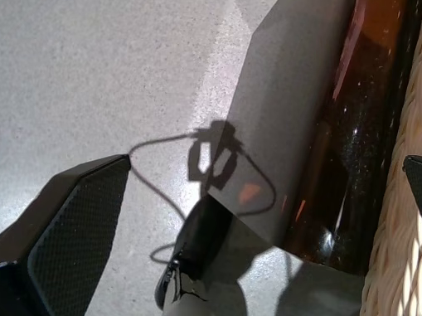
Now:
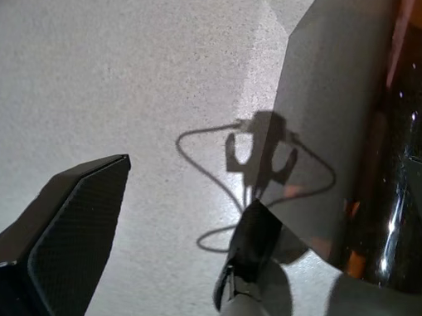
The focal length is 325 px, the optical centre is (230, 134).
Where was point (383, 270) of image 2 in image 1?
[325, 249]
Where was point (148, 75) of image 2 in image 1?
[105, 58]
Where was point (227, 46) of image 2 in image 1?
[190, 37]
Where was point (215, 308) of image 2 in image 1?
[158, 305]
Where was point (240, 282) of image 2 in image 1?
[186, 280]
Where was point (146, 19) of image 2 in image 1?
[107, 1]
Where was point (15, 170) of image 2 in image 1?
out of view
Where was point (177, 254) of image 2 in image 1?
[121, 247]
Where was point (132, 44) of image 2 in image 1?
[89, 25]
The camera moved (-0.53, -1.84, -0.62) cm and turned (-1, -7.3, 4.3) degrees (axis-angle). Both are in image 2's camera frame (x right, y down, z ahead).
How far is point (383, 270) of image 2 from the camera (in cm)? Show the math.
In image 1: (325, 249)
Lens distortion: small
With the camera's turn undone = (325, 249) rotated by (1, 7.3, -4.3) degrees = (380, 239)
Parallax in y = 239 - 270 = -31 px
Pixels from centre = 239 - 134 = 105 px
Depth = (focal length * move down - pixels from centre * move ahead) / parallax = (325 * (-1.84) - 105 * (-0.62)) / (-31) = (-598 - (-65.1)) / (-31) = -532.9 / (-31) = 17.2 cm
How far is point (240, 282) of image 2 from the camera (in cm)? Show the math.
In image 1: (186, 280)
Lens distortion: small
With the camera's turn undone = (186, 280) rotated by (1, 7.3, -4.3) degrees = (238, 274)
Parallax in y = 274 - 282 = -8 px, too small to triangulate
Estimated depth ~ 45.6 cm
